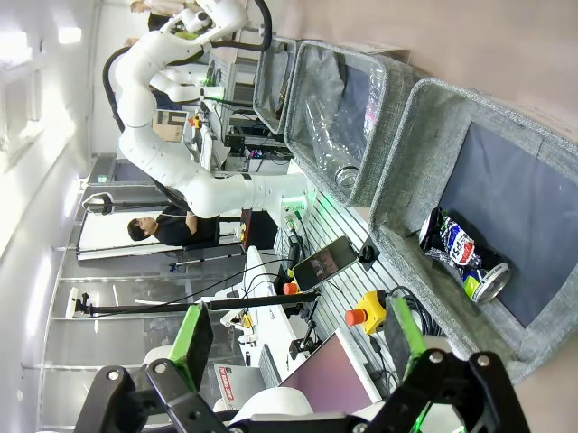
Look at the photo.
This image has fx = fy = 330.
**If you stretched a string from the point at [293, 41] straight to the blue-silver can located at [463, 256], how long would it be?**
57.9 cm

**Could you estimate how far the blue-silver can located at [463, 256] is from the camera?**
33.1 cm

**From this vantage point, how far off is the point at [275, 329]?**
108.7 cm

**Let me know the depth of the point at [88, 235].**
359.8 cm

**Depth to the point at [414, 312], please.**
61.5 cm

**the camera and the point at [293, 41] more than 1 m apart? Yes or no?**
no

